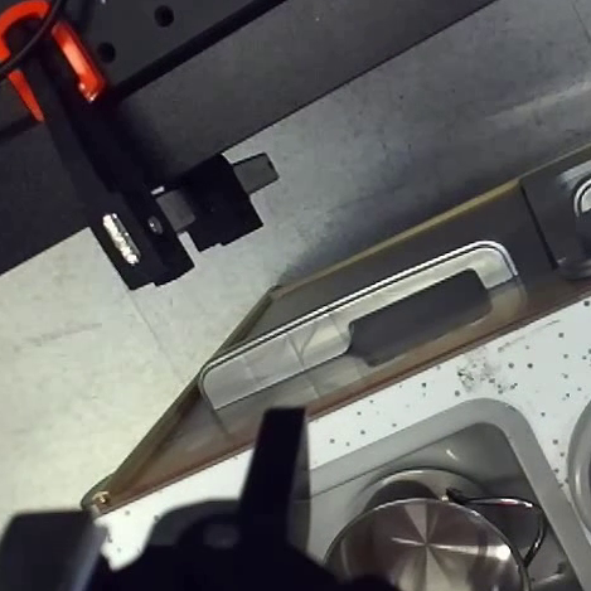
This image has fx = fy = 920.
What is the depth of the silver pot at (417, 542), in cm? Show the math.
True size ≈ 11.2 cm
Edge pixels: (369, 508), (529, 584)
Apparent size = √((529 − 369)² + (584 − 508)²) = 177 px
Depth = focal length × true size / apparent size = 920 × 11.2 / 177 = 58.2 cm
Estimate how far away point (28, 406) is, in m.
1.22
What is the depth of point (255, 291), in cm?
115.3
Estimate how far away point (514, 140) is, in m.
1.07
